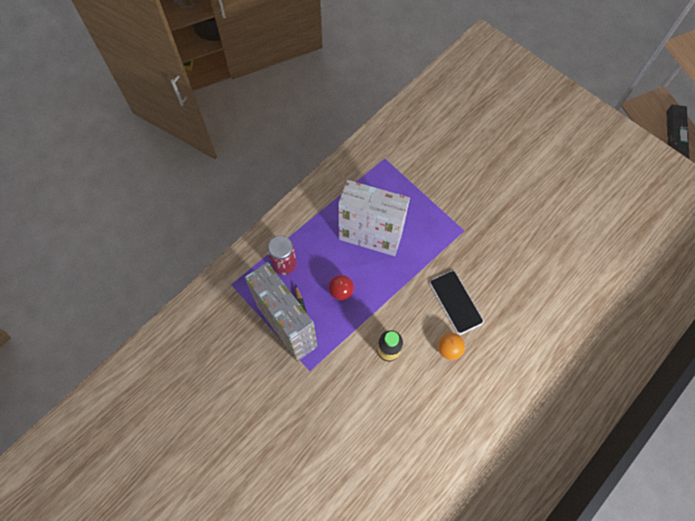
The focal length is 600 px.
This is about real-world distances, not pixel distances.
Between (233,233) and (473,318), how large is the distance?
1271 mm

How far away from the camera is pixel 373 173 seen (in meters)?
1.600

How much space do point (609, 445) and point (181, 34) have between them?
7.402 feet

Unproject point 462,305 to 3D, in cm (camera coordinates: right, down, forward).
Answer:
(28.0, 10.9, 145.6)

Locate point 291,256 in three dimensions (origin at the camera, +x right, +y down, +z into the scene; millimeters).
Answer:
(-132, -9, 1408)

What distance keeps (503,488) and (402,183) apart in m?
0.781

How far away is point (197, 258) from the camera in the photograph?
2385mm

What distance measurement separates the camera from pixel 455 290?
57.86 inches

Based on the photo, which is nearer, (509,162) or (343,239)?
(343,239)

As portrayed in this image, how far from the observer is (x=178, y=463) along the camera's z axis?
4.345 feet

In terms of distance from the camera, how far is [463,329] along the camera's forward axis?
1433mm

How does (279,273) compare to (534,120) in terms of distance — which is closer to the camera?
(279,273)

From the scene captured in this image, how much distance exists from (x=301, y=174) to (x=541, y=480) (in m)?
1.606

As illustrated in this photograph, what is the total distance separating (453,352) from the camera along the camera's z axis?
4.485ft

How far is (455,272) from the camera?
1488mm

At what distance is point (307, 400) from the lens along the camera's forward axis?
4.517 feet

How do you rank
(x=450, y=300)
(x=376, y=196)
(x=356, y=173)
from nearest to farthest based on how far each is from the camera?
(x=376, y=196), (x=450, y=300), (x=356, y=173)
